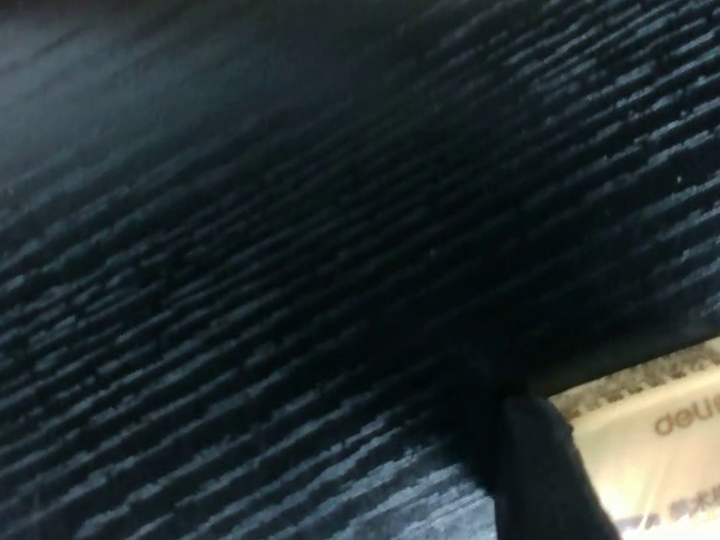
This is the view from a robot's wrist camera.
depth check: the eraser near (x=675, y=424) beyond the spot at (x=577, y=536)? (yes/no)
Yes.
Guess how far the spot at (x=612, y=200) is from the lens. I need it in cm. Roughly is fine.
The depth is 11 cm.
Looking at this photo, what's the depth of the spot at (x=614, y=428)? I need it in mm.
Depth: 104 mm.
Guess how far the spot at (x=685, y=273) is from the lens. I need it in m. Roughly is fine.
About 0.11 m.
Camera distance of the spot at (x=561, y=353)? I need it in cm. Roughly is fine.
Looks like 11 cm.
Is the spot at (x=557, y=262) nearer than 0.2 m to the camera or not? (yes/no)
Yes.
